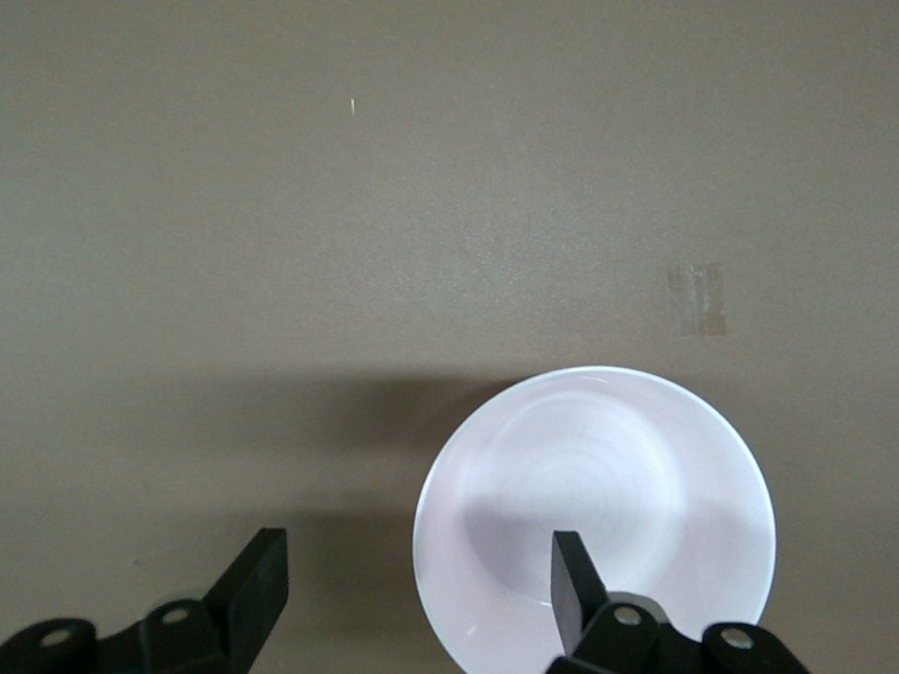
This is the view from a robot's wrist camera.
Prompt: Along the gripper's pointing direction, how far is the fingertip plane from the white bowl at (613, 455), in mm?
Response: 57 mm

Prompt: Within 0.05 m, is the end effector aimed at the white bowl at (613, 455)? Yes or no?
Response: No

